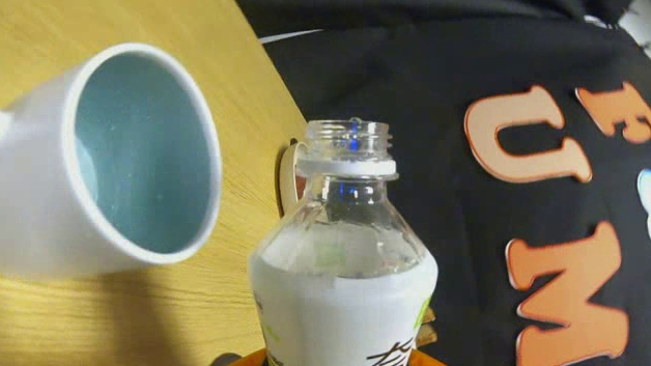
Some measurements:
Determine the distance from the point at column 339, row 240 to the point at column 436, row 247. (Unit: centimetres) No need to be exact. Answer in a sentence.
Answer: They're about 58 centimeters apart.
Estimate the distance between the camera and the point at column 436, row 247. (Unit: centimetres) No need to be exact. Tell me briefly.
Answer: Somewhere near 62 centimeters.
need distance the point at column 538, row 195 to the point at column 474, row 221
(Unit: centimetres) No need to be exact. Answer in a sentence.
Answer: I'd say 17 centimeters.
